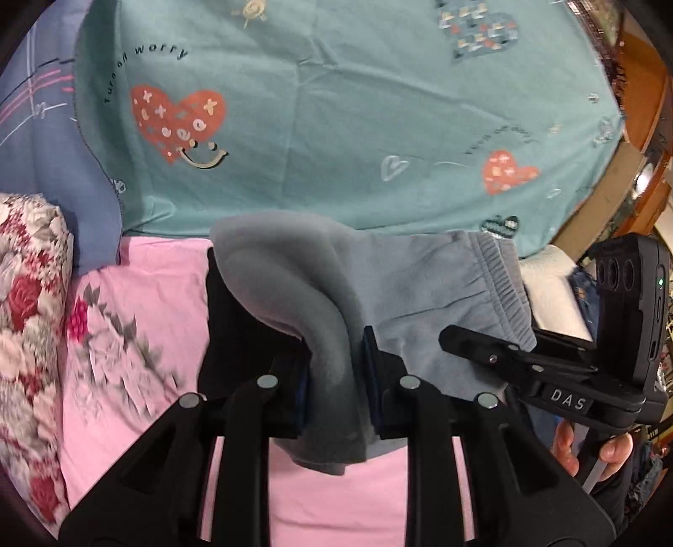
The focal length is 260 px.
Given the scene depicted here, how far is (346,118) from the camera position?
312 mm

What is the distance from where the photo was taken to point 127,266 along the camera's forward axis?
316mm

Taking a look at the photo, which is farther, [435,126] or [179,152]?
[435,126]

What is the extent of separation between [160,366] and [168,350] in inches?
1.06

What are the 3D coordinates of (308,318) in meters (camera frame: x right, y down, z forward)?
(-0.011, 0.020, 0.102)

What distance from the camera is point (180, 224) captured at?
15.64 inches

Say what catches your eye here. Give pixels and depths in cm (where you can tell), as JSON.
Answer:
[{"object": "teal heart-print quilt", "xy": [337, 118], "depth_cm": 30.9}, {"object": "pink bed sheet", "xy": [139, 320], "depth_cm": 29.4}, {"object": "floral pillow", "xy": [30, 320]}, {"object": "folded grey-blue pants", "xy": [379, 286]}]

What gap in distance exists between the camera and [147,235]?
1.214 ft

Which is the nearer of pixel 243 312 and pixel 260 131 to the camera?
pixel 243 312

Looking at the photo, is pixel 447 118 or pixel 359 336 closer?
pixel 359 336

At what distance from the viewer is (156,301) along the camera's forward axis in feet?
1.039

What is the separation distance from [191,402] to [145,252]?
37.3cm

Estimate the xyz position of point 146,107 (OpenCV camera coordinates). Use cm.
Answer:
(-25.5, -21.6, 22.4)

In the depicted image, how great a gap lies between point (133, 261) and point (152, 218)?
98 mm

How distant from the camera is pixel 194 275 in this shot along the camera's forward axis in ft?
1.156

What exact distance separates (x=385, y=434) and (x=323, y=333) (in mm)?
48

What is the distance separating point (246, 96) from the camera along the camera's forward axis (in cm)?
25.5

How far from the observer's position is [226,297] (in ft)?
0.892
